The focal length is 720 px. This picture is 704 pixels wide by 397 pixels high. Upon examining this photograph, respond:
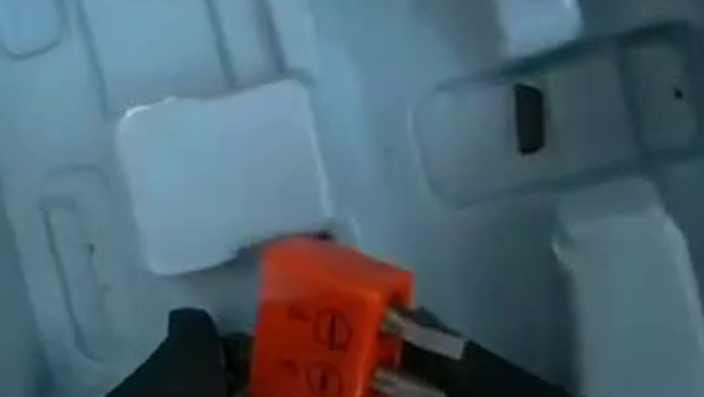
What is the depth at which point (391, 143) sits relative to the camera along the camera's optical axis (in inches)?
4.15

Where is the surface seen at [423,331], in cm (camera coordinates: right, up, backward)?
(0.9, -1.7, -9.2)

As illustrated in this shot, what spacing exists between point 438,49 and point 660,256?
4.0 cm

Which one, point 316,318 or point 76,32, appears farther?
point 76,32

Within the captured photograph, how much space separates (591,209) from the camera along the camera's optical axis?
101 mm

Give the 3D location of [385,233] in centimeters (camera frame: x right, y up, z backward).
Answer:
(0.4, -0.5, -10.5)

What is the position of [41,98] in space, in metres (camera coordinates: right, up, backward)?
(-0.051, 0.017, -0.113)

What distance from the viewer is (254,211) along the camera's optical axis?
102mm

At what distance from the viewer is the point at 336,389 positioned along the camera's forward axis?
0.09 meters

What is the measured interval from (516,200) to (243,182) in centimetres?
3.8

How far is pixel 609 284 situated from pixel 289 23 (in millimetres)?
57

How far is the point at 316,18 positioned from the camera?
0.11 meters

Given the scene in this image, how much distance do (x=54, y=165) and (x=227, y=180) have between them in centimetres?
3.2

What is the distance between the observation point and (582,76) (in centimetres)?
10.3

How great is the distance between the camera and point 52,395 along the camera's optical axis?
0.371 feet

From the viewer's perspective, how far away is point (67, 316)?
11.4cm

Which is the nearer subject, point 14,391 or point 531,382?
point 531,382

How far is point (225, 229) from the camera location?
103mm

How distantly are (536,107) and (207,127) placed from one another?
46mm

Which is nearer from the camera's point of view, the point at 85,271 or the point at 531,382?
the point at 531,382

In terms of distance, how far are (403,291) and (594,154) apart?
3.4 centimetres
